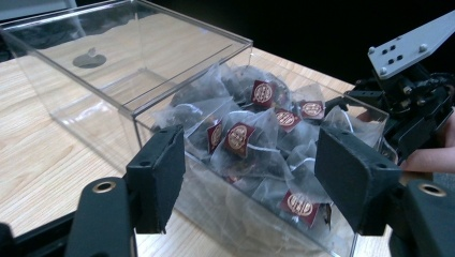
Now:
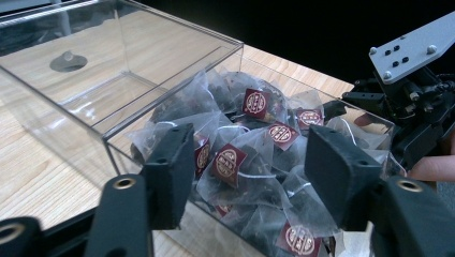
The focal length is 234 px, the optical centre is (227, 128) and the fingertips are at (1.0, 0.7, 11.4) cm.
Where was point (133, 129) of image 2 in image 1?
[157, 109]
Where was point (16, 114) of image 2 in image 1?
[46, 103]
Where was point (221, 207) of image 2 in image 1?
[231, 177]
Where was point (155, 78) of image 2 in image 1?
[168, 75]
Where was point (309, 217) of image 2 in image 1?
[308, 188]
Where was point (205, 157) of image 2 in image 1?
[218, 136]
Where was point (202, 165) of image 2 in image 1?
[215, 143]
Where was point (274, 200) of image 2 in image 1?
[277, 173]
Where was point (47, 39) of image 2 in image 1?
[66, 39]
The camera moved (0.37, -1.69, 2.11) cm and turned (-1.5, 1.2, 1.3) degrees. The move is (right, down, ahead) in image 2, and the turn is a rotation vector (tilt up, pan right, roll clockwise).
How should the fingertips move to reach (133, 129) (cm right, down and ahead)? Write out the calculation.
Match in image 1: (157, 109)
Lens distortion: small
With the camera's turn undone = (157, 109) rotated by (1.5, -1.2, -1.3) degrees = (151, 104)
Disparity in y = 104 − 129 = -25 px
Pixels from centre = 104 − 128 = -24 px
Depth = (focal length × move down − pixels from centre × move ahead) / disparity = (234 × (-1.69) − (-24) × 2.11) / (-25) = (-395.46 − (-50.64)) / (-25) = -344.82 / (-25) = 13.8 cm
Right of the camera = (x − centre x) × depth / focal length = (133 − 227) × 13.8 / 234 = -5.5 cm
Down from the camera = (y − centre y) × depth / focal length = (129 − 128) × 13.8 / 234 = 0.1 cm
Offset = (right, down, depth) − fingertips = (-5.5, 0.1, 13.8) − (1.0, 0.7, 11.4) = (-6.5, -0.6, 2.4) cm
Would closing now pinch that exact spot? no
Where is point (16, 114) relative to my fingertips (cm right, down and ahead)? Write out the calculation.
Match in image 1: (46, 103)
Lens distortion: small
With the camera's turn undone = (46, 103) rotated by (1.5, -1.2, -1.3) degrees = (37, 101)
Disparity in x = 37 − 16 = 21 px
Pixels from centre = 37 − 227 = -190 px
Depth = (focal length × move right − pixels from centre × move ahead) / disparity = (234 × 0.37 − (-190) × 2.11) / 21 = (86.58 − (-400.9)) / 21 = 487.48 / 21 = 23.2 cm
Right of the camera ≈ -21.2 cm
Down from the camera ≈ -1.5 cm
Offset = (right, down, depth) − fingertips = (-21.2, -1.5, 23.2) − (1.0, 0.7, 11.4) = (-22.2, -2.2, 11.8) cm
Would closing now pinch that exact spot? no
